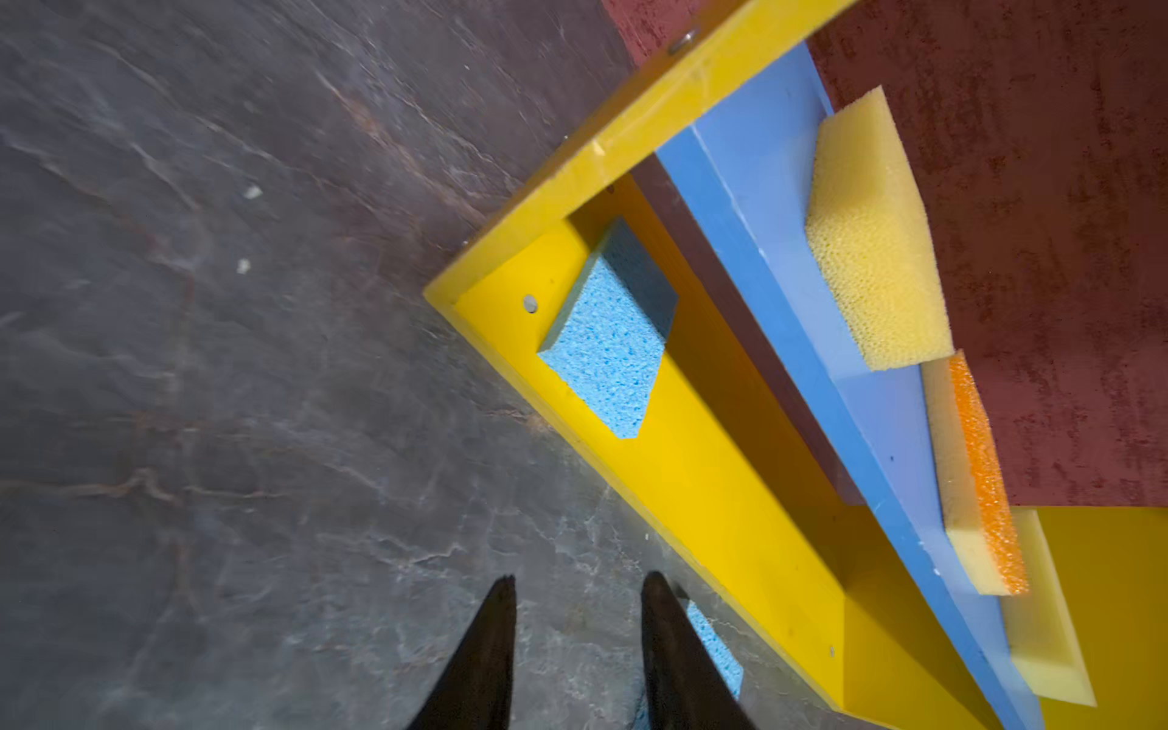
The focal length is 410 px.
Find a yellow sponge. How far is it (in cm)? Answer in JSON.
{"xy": [870, 239], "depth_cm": 13.9}
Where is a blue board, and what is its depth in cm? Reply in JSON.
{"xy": [740, 160], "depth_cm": 11.8}
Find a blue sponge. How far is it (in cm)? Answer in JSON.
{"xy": [602, 348], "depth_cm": 23.9}
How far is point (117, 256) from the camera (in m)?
0.131
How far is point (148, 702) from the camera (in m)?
0.116
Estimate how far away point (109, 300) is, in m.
0.128
